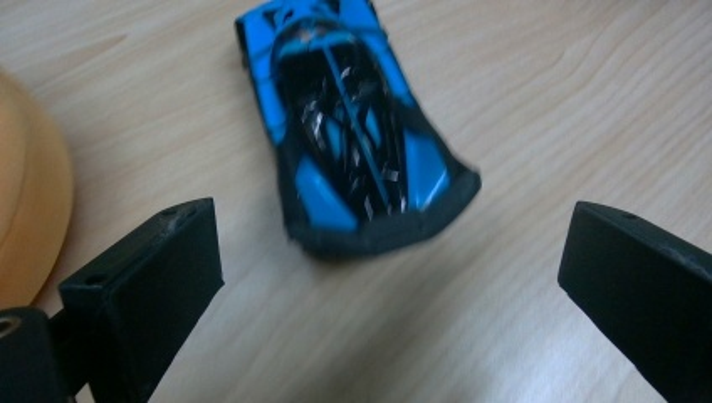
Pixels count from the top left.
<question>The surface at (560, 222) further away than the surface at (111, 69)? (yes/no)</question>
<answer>No.</answer>
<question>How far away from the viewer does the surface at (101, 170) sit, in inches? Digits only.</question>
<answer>6.4</answer>
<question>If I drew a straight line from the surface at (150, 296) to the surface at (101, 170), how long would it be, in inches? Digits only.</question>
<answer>5.0</answer>
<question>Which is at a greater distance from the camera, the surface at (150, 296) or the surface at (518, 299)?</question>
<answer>surface at (518, 299)</answer>
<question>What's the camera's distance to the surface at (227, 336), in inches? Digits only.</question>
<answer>5.3</answer>
